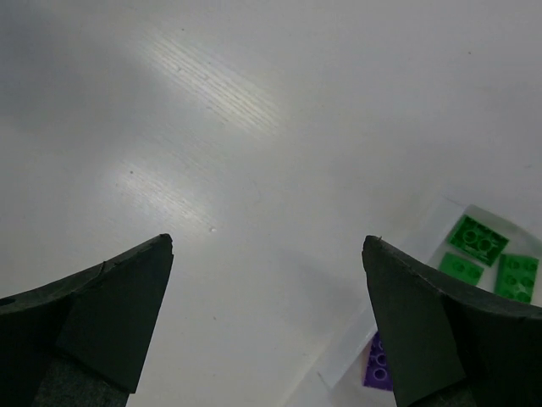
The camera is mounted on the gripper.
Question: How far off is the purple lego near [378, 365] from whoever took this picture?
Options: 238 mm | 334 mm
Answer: 334 mm

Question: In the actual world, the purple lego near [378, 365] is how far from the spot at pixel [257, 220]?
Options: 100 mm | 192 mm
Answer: 192 mm

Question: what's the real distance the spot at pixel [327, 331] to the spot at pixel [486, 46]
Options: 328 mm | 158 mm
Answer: 328 mm

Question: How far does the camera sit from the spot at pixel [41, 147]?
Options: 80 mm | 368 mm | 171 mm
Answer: 368 mm

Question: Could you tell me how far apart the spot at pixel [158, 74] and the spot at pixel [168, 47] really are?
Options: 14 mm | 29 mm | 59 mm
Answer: 29 mm

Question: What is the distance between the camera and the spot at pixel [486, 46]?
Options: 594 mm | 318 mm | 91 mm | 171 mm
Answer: 318 mm

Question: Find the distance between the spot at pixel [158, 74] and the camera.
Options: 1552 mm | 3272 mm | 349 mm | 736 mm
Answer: 349 mm

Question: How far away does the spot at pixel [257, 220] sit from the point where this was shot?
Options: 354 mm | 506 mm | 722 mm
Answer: 354 mm

